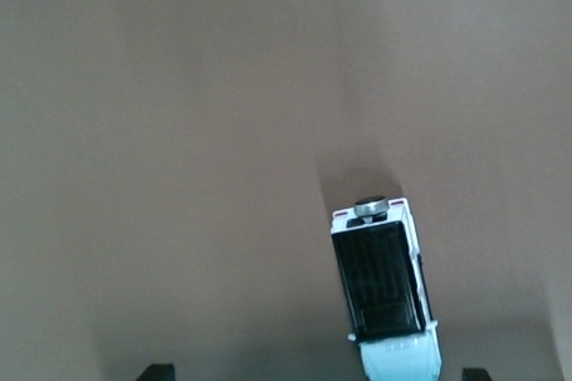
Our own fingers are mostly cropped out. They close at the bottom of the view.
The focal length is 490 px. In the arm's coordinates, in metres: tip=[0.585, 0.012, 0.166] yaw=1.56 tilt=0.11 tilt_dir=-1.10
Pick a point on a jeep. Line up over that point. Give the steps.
Jeep: pixel (386, 294)
Going straight down, the gripper lands at: (356, 265)
Offset right in the picture ≈ 0.018 m
Offset up in the picture ≈ -0.018 m
Picture right, in the arm's axes = (cos(yaw), sin(yaw)) = (cos(1.56), sin(1.56)) = (0.011, 1.000)
Picture up, in the arm's axes = (-sin(yaw), cos(yaw)) = (-1.000, 0.011)
Move = offset right × picture right + offset up × picture up = 0.018 × (0.011, 1.000) + (-0.018) × (-1.000, 0.011) = (0.018, 0.018) m
Goal = tip + move = (0.585, 0.012) + (0.018, 0.018) = (0.603, 0.030) m
Length of the move = √(0.018² + 0.018²) = 0.025 m
Lined up before the move (within 0.02 m)? 0.025 ≥ 0.02, so no
